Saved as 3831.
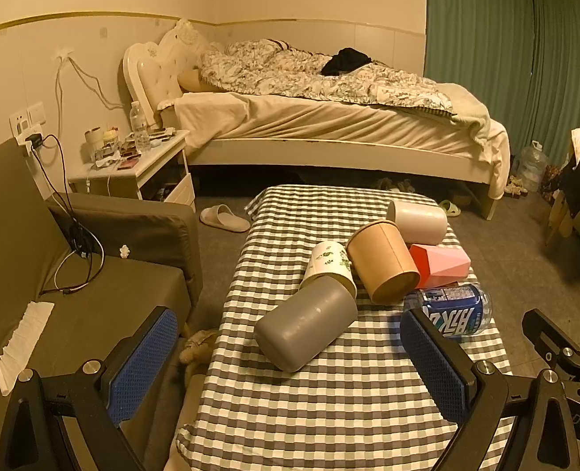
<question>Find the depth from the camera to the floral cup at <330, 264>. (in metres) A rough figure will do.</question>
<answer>0.3</answer>
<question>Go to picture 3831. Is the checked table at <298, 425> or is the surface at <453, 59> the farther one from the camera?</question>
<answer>surface at <453, 59></answer>
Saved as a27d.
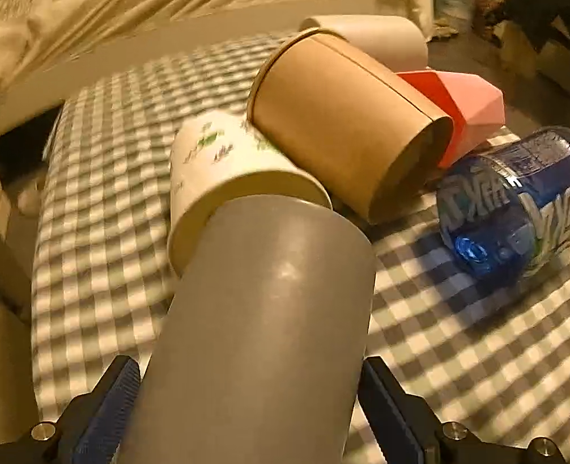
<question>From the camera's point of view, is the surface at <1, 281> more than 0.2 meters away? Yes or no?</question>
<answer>Yes.</answer>
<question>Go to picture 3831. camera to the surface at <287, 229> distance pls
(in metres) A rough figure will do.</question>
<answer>0.5</answer>
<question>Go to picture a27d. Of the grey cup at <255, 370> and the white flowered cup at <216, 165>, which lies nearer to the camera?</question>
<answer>grey cup</answer>
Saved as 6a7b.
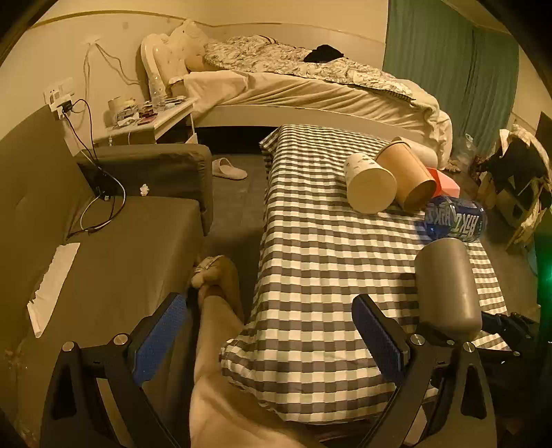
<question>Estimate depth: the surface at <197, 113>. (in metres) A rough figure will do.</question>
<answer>1.1</answer>
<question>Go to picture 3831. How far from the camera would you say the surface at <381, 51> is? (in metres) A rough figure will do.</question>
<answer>2.1</answer>
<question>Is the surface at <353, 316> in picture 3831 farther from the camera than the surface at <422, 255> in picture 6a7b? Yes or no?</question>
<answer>Yes.</answer>
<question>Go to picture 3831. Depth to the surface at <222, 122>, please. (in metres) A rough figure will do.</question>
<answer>1.2</answer>
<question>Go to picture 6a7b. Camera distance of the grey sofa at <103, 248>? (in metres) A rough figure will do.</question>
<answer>0.5</answer>
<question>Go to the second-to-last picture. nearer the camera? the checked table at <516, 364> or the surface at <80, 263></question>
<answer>checked table at <516, 364></answer>
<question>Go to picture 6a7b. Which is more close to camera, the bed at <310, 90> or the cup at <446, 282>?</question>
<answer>cup</answer>
